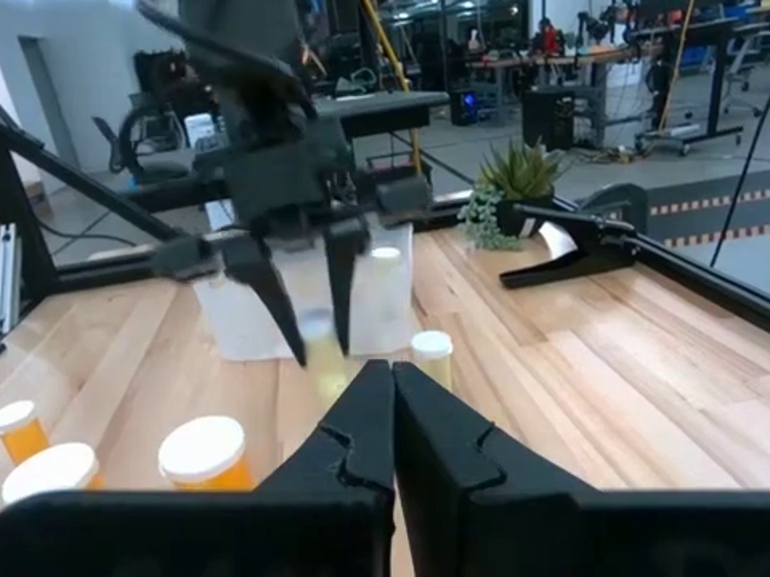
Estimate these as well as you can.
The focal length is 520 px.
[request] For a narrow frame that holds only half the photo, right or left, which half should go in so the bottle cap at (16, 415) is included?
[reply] Left.
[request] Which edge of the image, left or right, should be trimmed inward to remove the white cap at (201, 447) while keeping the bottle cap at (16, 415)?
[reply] Right.
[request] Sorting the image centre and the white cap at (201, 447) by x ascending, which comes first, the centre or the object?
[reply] The object.
